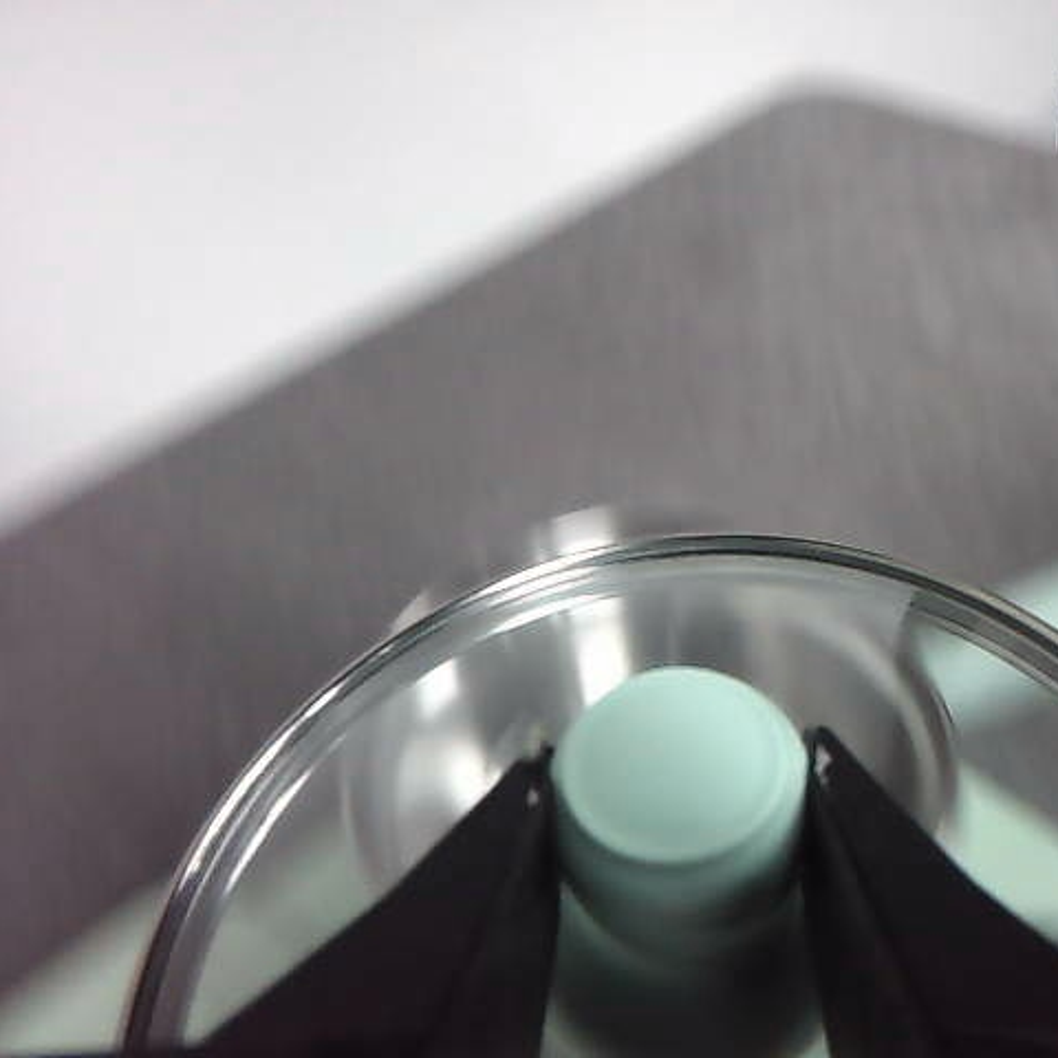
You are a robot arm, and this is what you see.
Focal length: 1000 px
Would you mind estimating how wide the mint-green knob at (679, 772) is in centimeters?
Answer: ~2.5 cm.
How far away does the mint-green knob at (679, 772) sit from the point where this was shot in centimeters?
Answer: ~10.8 cm.
